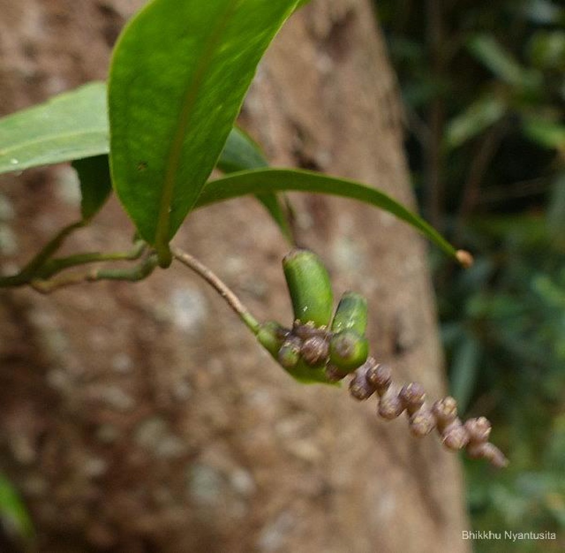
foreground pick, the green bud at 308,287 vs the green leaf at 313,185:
green bud
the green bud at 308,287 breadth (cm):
0.6
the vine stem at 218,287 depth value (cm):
16.0
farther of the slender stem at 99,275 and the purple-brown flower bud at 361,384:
slender stem
